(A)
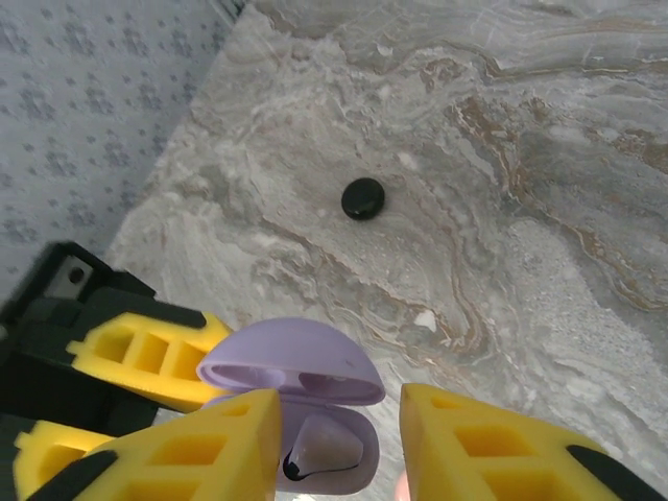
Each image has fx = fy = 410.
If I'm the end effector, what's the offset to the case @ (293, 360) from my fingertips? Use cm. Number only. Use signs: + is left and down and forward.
1.1, -0.7, 0.7
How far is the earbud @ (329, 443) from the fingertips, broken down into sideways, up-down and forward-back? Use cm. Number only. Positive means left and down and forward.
0.3, 1.1, -0.1
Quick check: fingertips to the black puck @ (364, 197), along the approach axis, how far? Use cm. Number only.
35.1
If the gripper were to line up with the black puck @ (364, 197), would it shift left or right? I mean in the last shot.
right
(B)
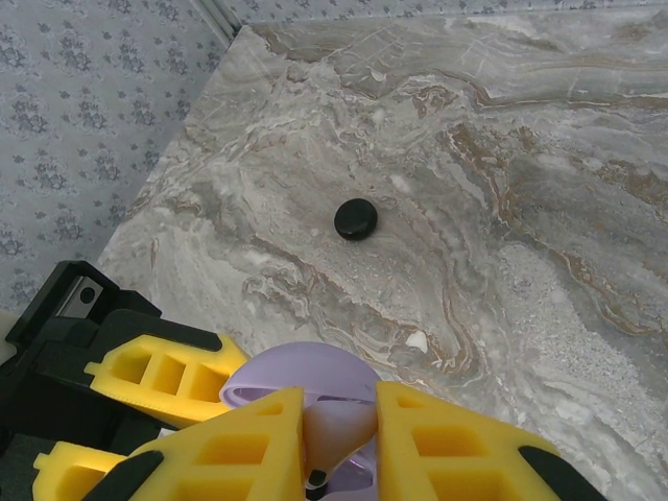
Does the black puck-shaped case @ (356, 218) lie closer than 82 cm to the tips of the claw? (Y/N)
Y
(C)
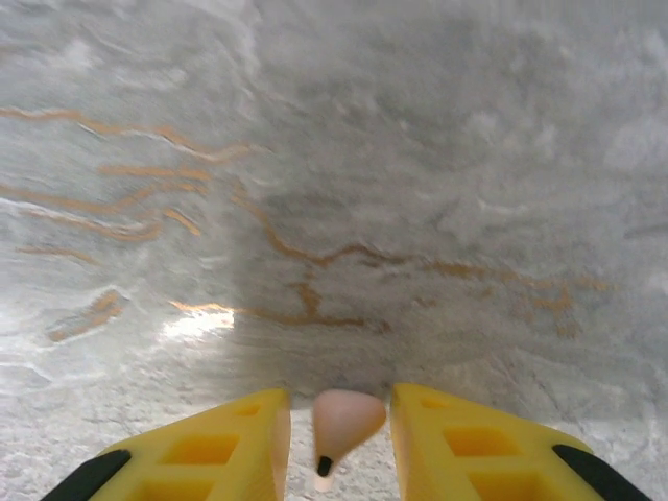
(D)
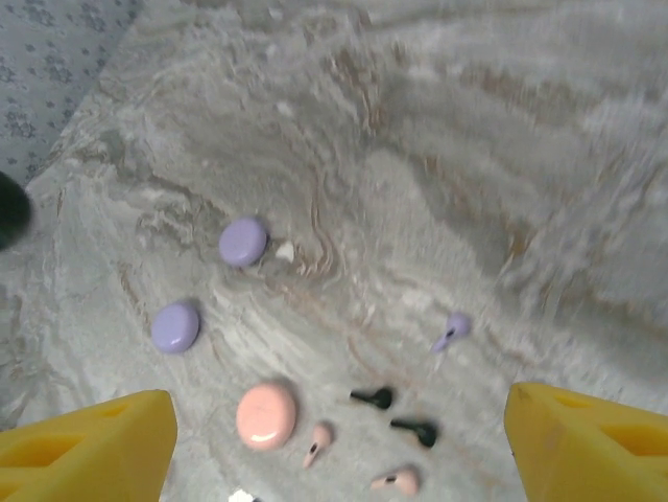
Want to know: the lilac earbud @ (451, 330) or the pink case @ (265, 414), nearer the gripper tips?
lilac earbud
